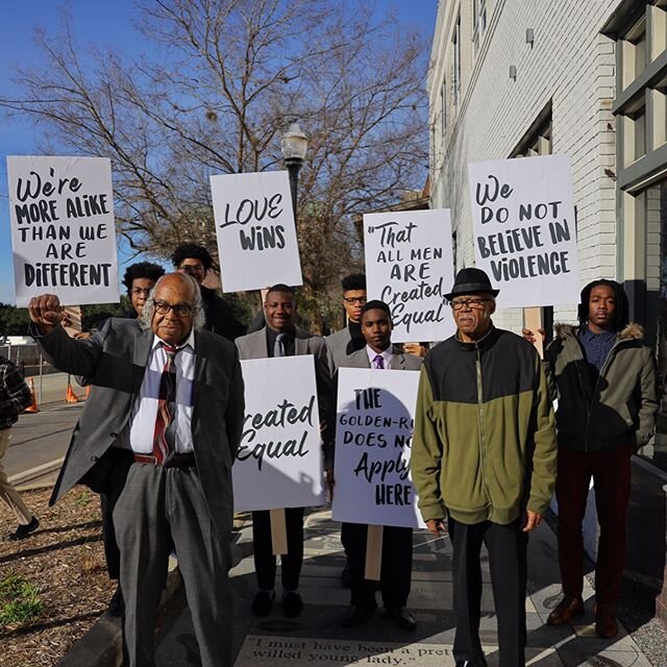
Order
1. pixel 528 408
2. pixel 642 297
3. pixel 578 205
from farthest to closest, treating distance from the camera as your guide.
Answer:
pixel 578 205
pixel 642 297
pixel 528 408

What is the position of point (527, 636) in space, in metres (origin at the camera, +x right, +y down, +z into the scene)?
(1.13, 1.76, 3.93)

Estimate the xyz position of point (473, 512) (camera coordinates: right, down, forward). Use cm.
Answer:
(67, 86, 325)

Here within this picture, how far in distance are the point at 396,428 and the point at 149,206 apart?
1206 cm

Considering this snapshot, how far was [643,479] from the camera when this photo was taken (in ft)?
14.5

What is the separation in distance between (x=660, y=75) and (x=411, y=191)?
12.0 metres

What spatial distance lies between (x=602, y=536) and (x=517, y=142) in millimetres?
5973

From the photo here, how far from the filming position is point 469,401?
3.24 meters

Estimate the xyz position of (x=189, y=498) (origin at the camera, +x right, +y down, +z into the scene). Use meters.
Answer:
(-0.64, 0.73, 3.00)

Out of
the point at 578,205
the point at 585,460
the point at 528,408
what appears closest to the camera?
the point at 528,408

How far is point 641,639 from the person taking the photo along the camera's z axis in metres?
3.84

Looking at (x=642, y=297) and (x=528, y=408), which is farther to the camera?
(x=642, y=297)

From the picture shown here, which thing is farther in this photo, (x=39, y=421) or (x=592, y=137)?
(x=39, y=421)

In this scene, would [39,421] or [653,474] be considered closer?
[653,474]

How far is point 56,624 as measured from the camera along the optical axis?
3650 millimetres

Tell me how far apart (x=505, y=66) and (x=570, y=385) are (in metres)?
6.63

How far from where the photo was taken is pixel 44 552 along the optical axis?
490 cm

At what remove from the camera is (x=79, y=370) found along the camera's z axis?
2.88 metres

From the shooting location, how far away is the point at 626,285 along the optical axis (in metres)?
5.20

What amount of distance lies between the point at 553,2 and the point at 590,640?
589cm

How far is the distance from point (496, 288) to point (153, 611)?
9.24 feet

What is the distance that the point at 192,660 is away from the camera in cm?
367

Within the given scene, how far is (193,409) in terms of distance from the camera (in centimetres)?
300
